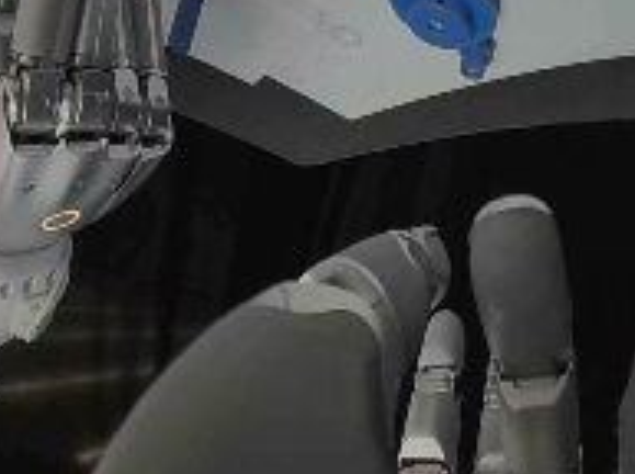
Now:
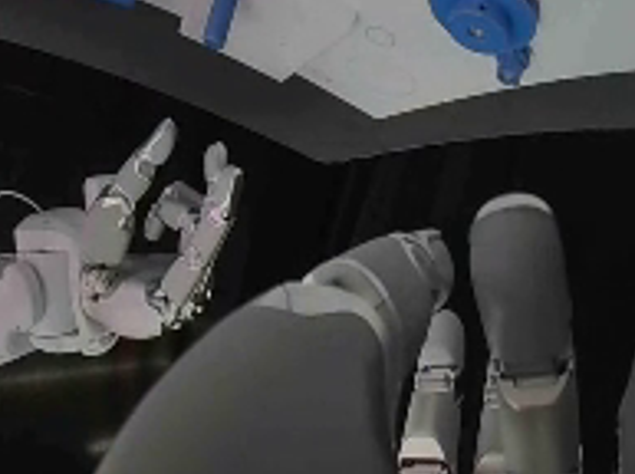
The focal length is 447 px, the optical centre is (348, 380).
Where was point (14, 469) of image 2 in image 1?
out of view
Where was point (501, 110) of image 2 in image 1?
[469, 106]
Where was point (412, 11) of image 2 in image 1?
[374, 8]
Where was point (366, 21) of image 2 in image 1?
[330, 20]
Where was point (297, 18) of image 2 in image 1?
[262, 19]
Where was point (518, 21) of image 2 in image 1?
[477, 13]
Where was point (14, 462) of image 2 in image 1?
out of view
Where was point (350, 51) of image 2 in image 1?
[317, 51]
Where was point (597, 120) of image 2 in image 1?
[566, 112]
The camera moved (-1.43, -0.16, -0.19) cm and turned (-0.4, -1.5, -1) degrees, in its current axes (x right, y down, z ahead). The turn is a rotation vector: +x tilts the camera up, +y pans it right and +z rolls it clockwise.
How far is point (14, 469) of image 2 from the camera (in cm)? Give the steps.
Same point in image 1: out of view, so can't triangulate
Depth by eye ≈ 99.5 cm
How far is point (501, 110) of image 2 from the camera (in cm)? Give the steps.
Same point in image 1: (469, 106)
Lens distortion: too large to triangulate
Depth by eye ≈ 33.6 cm
